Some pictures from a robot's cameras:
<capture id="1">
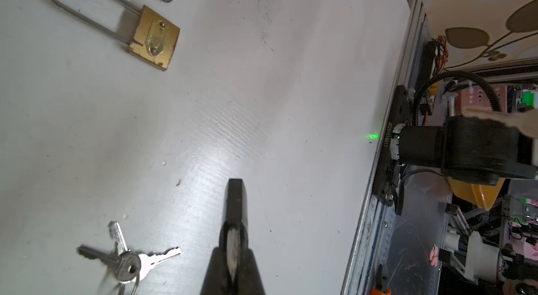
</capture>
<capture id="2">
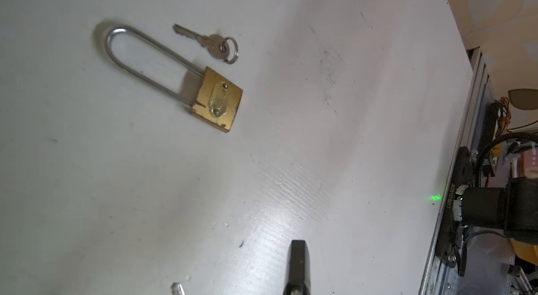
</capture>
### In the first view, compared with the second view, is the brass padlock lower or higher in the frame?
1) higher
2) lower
1

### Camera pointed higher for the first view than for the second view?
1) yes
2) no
2

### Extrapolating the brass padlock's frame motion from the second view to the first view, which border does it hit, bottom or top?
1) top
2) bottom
1

